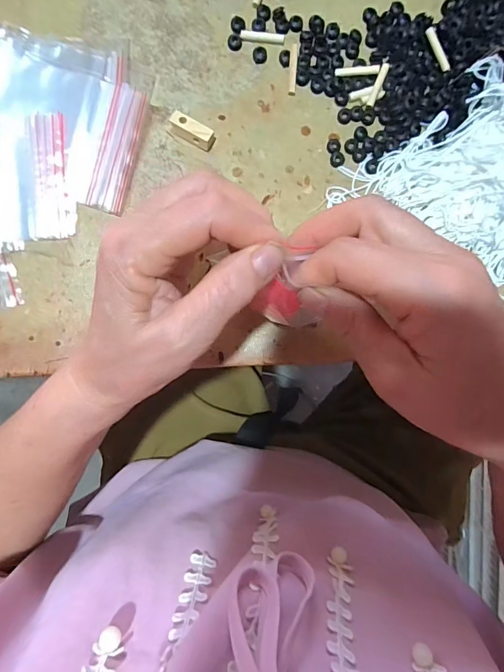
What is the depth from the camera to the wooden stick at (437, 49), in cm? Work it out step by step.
Edge pixels: (428, 27), (447, 72)
Physical size parallel to the image plane ≈ 3.4 cm
Size in pixels = √((447 - 428)² + (72 - 27)²) = 49 px
Focal length ≈ 400 px
Distance from the camera = focal length · physical size / size in pixels = 400 · 3.4 / 49 = 27.8 cm
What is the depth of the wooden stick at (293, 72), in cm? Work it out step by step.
Edge pixels: (294, 43), (291, 95)
Physical size parallel to the image plane ≈ 3.7 cm
Size in pixels = √((294 - 291)² + (95 - 43)²) = 52 px
Distance from the camera = focal length · physical size / size in pixels = 400 · 3.7 / 52 = 28.5 cm
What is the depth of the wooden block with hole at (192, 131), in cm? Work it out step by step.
Edge pixels: (169, 118), (213, 143)
Physical size parallel to the image plane ≈ 3.6 cm
Size in pixels = √((213 - 169)² + (143 - 118)²) = 51 px
Distance from the camera = focal length · physical size / size in pixels = 400 · 3.6 / 51 = 28.2 cm
